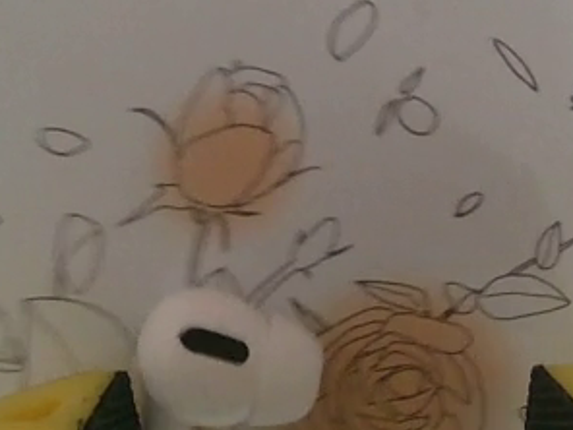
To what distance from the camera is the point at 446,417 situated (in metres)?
0.104

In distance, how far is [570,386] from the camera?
85 millimetres

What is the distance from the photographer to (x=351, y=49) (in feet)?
0.313

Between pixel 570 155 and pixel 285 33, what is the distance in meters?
0.041

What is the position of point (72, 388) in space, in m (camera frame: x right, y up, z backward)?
(-0.024, -0.019, -0.088)

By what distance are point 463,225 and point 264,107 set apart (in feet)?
0.100

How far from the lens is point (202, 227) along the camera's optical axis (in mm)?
100

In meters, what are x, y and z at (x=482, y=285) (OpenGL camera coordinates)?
(0.026, -0.009, -0.101)

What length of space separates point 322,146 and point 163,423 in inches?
1.64

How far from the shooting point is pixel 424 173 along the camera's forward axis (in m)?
0.098

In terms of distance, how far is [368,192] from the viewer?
0.324ft

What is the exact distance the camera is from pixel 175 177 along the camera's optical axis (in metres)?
0.098

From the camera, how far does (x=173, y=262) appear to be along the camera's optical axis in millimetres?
100

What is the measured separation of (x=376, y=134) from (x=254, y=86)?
17mm

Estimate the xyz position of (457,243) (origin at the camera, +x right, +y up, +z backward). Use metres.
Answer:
(0.023, -0.004, -0.100)

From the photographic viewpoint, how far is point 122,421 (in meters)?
0.093

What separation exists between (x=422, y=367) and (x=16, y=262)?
0.055 meters

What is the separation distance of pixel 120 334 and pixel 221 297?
16mm
